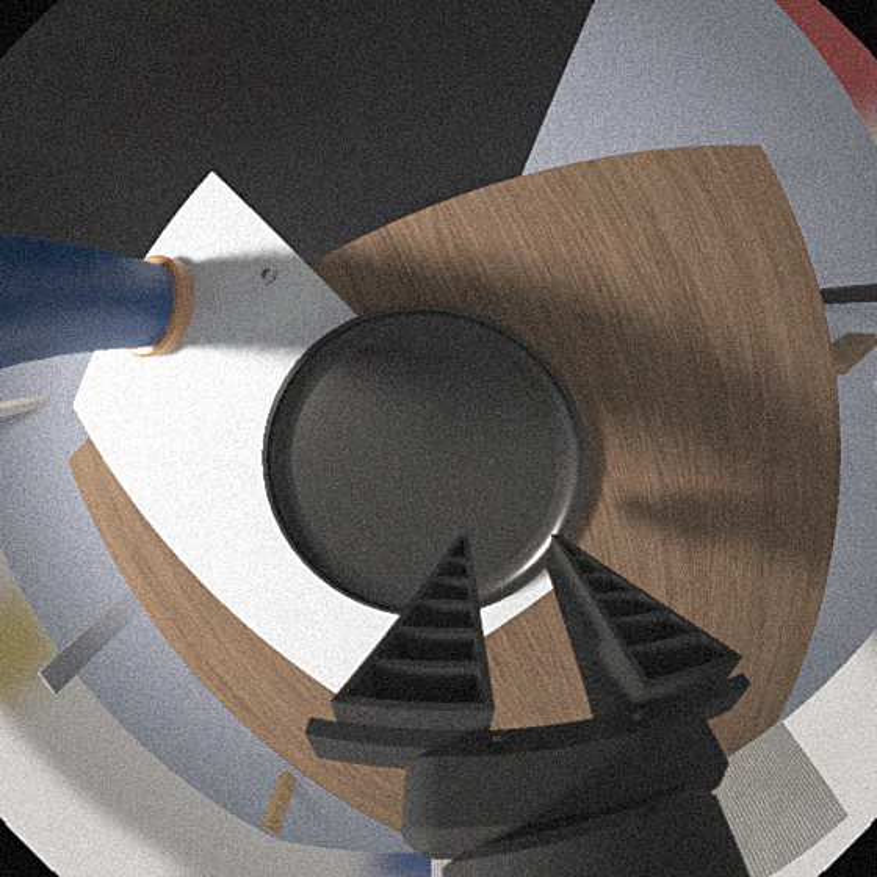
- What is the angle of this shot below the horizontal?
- 78 deg
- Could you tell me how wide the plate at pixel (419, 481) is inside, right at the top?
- 23 cm
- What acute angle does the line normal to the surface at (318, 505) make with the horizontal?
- 90 deg
